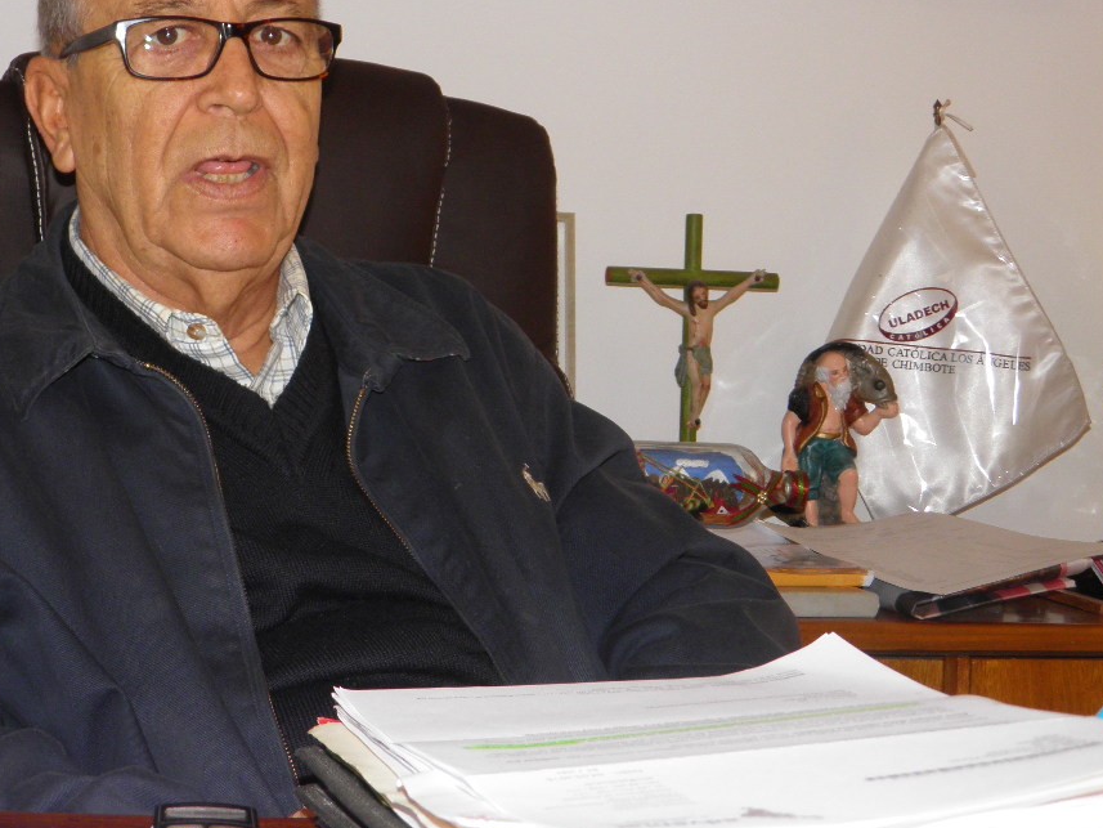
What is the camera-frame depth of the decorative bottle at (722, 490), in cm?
187.0
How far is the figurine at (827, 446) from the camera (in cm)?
190.0
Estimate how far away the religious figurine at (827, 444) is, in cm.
190.0
